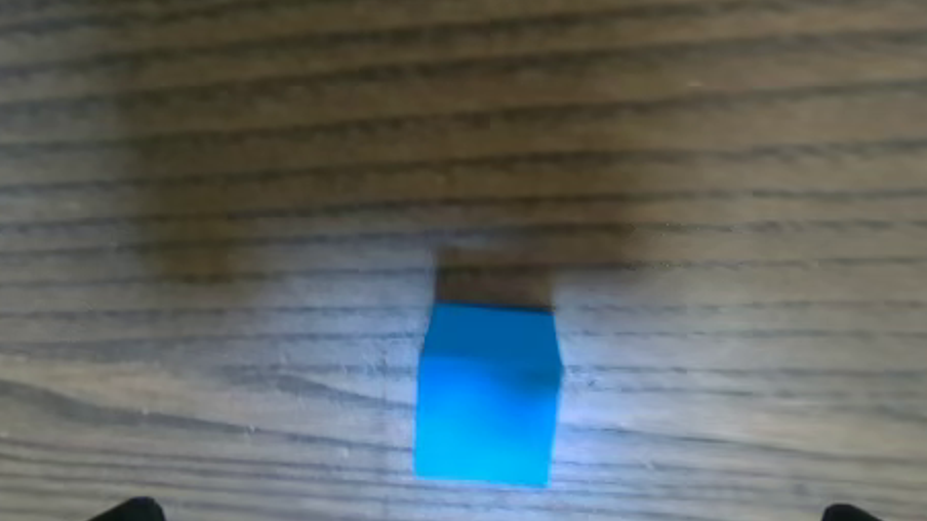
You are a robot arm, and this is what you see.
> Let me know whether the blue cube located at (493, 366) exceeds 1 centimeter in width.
yes
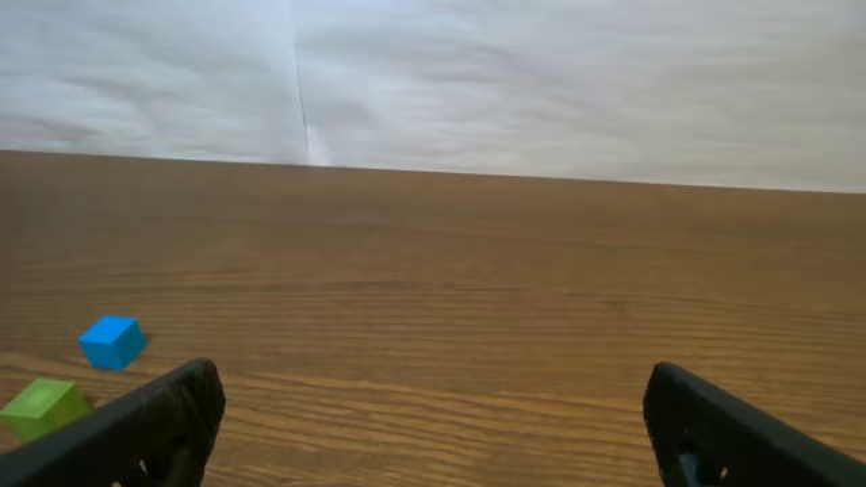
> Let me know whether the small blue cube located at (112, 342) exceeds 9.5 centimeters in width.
no
